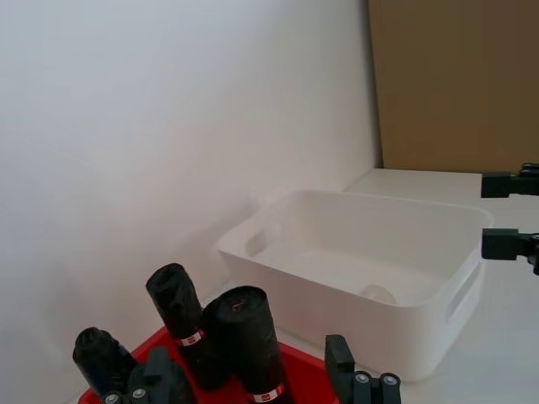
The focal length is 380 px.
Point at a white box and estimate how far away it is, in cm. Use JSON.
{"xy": [384, 272], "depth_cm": 55.2}
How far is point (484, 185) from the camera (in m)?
0.29
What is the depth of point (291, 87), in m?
0.69
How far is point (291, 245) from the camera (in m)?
0.64
